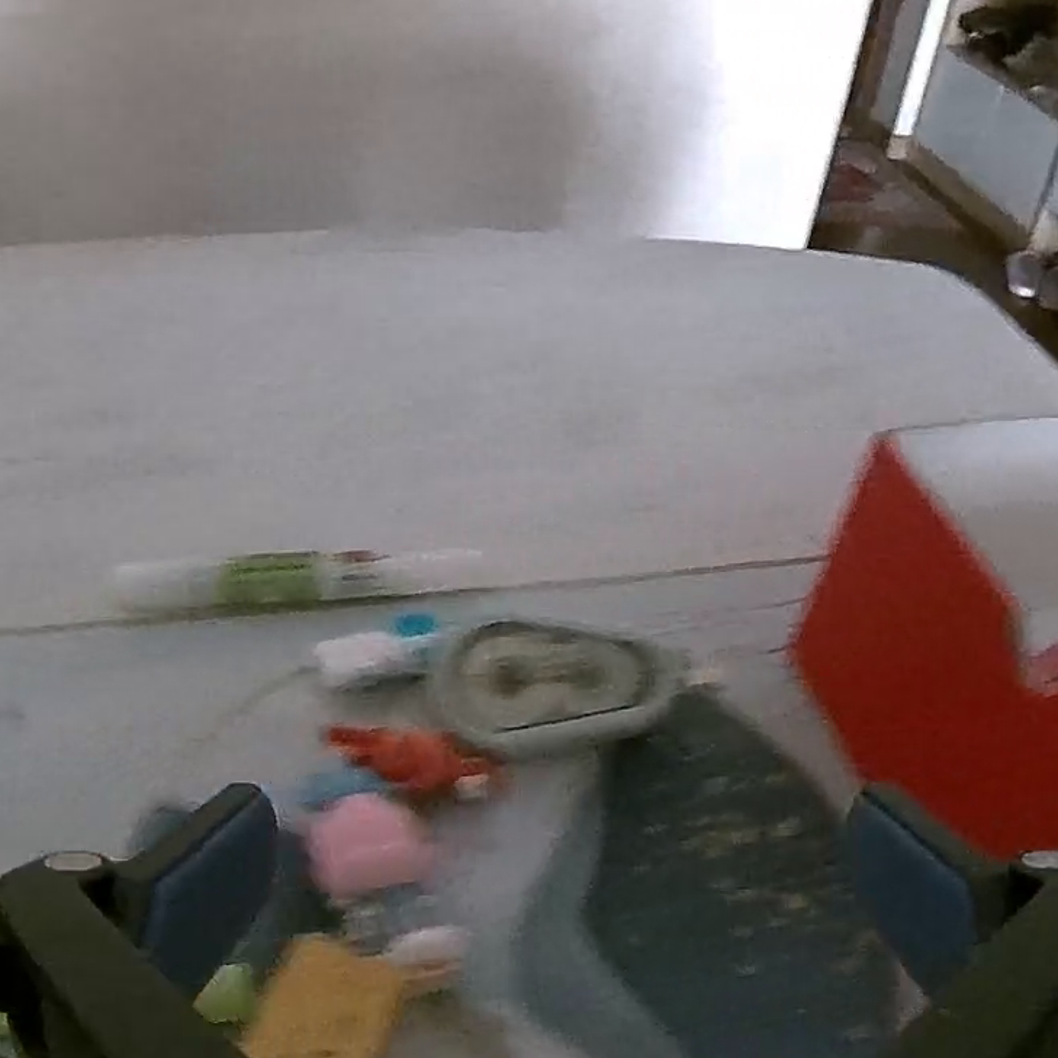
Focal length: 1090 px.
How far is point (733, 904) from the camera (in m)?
0.328
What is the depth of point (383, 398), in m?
0.498
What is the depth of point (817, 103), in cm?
132.7
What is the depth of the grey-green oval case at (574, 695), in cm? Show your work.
Physical span: about 7.8 cm
Edge pixels: (428, 679), (667, 706)
Span in the image = sqrt((667 - 428)^2 + (706 - 679)^2) = 241 px
Distance = focal length * physical span / span in the image = 1090 * 7.8 / 241 = 35.3 cm
